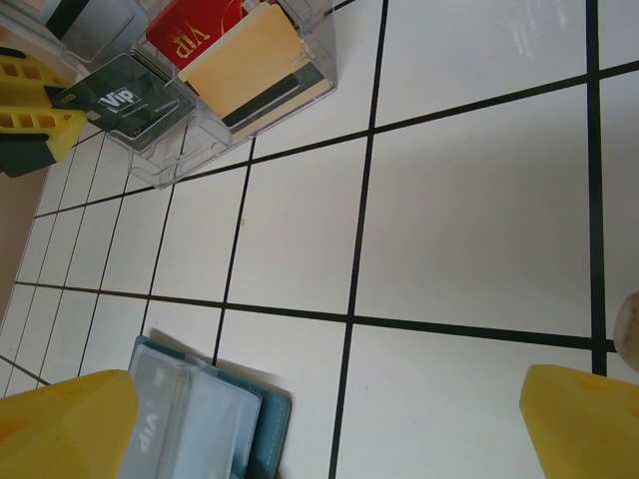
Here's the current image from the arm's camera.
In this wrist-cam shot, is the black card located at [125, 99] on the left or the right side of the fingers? left
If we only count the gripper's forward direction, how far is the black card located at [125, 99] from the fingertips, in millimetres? 231
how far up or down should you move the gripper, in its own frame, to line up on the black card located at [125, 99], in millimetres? up by 40
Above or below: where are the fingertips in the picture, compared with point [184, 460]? above
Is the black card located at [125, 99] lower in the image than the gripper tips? no
